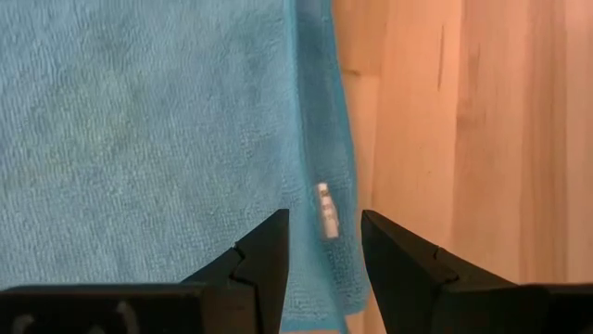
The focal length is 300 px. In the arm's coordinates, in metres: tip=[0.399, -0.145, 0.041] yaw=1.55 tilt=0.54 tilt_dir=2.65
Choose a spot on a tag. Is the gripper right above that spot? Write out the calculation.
Tag: pixel (324, 212)
Going straight down, the gripper lands at: (306, 219)
Offset right in the image: about 0.008 m
Offset up in the image: about 0.003 m
Image right, in the arm's axes = (cos(yaw), sin(yaw)) = (cos(1.55), sin(1.55)) = (0.021, 1.000)
Image up, in the arm's axes = (-sin(yaw), cos(yaw)) = (-1.000, 0.021)
Move = offset right * image right + offset up * image up = 0.008 * (0.021, 1.000) + 0.003 * (-1.000, 0.021) = (-0.003, 0.008) m
New position = tip + move = (0.399, -0.145) + (-0.003, 0.008) = (0.396, -0.137) m
Distance to move = sqrt((-0.003)^2 + 0.008^2) = 0.009 m
Lined up (within 0.02 m)? 0.009 < 0.02, so yes
